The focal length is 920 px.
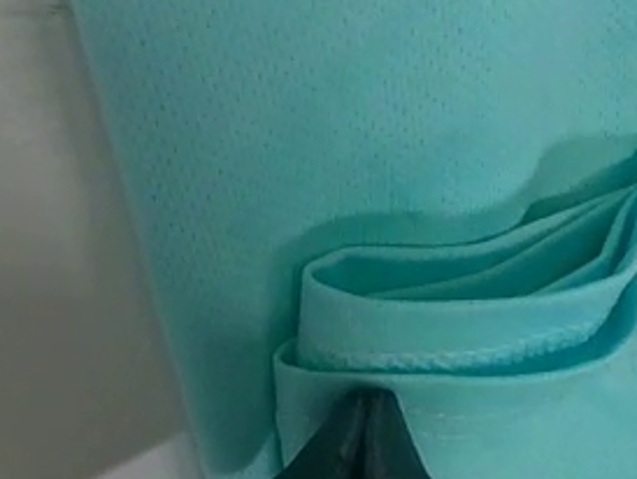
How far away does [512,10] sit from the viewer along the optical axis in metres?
0.14

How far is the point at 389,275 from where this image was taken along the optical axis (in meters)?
0.15

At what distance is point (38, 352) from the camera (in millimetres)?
130

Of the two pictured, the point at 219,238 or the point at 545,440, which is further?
the point at 545,440

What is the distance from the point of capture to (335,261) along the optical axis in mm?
141

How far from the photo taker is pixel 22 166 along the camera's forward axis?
4.79 inches

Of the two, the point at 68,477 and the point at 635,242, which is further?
the point at 635,242

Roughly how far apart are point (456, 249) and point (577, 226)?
1.04 inches

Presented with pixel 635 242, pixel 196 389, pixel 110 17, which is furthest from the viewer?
pixel 635 242

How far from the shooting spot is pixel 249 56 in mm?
127

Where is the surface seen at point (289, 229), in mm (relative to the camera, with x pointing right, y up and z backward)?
(-4, 1, -138)

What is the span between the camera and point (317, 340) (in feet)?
0.46

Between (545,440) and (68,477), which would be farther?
(545,440)

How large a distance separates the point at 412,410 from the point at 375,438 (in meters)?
0.03

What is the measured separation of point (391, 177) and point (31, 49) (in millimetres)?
54

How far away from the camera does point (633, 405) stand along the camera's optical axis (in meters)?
0.19

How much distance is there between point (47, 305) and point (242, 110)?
0.04m

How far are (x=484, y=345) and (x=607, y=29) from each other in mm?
58

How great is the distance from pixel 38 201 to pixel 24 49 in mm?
19

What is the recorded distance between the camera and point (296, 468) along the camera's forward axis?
0.348 ft

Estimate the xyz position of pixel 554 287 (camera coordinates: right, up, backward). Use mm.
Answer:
(41, -8, -156)

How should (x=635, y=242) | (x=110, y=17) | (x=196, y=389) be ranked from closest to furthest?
(x=110, y=17)
(x=196, y=389)
(x=635, y=242)

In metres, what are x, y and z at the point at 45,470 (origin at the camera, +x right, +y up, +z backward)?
(-0.040, -0.034, -0.135)
